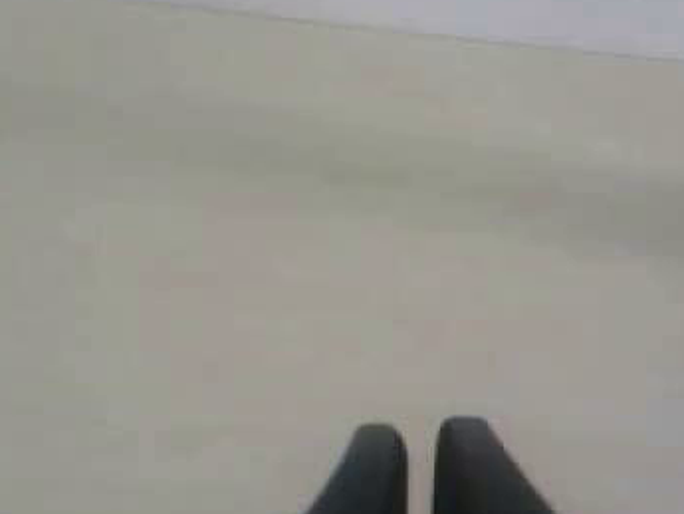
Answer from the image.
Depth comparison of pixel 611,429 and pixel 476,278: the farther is pixel 476,278.
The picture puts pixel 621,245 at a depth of 17 inches.
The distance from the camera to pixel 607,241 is 18 inches.
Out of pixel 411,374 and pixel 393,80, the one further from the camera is pixel 393,80.
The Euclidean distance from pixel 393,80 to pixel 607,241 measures 8 inches.
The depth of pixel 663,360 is 15 inches.
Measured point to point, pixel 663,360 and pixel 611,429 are 2 inches apart.
